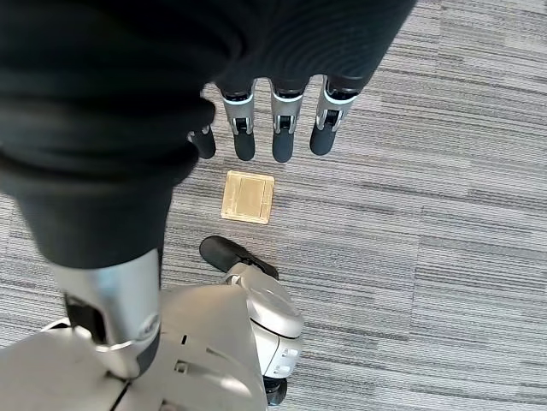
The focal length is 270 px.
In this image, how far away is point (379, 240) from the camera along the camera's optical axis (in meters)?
0.577

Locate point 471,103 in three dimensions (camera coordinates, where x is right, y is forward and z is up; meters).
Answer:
(0.448, 0.574, 0.245)

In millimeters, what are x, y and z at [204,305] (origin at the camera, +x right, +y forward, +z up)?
(-38, 181, -58)

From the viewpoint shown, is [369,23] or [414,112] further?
[414,112]

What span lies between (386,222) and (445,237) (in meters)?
0.129

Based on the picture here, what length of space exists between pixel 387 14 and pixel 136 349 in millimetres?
119

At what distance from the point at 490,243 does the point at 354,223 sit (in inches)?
11.49

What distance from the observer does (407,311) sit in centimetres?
57.8

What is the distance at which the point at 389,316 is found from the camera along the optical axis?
57.9 centimetres

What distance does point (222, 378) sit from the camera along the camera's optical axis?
0.433ft

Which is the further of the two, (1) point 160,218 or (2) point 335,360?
(2) point 335,360

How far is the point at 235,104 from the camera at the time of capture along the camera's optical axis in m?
0.142

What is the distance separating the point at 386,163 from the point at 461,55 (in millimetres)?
283

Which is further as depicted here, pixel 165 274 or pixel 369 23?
pixel 165 274

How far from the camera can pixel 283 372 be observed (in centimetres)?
31.8

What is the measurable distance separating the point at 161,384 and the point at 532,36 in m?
0.917

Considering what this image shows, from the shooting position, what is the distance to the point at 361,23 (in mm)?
66

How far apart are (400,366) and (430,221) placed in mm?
317

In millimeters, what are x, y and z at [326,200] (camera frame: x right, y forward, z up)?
(141, 576, 38)

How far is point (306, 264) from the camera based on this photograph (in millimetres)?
577

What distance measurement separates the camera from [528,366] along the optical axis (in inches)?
22.70
